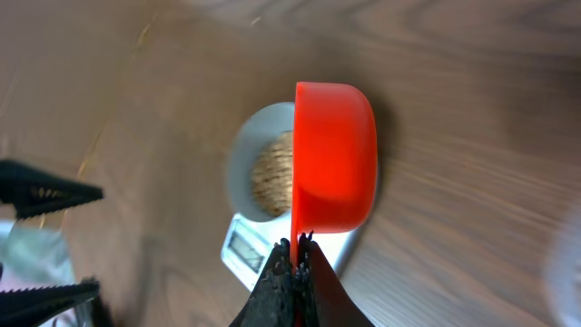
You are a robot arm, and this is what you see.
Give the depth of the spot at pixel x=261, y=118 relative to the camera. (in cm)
31.0 cm.
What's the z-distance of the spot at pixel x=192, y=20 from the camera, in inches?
26.9 in.
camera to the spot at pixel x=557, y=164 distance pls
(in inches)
8.4 in.
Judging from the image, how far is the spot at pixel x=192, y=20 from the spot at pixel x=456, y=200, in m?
0.675 m.
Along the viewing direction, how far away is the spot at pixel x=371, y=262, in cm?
27.8 cm.
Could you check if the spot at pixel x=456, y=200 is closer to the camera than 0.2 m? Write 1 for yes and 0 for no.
0
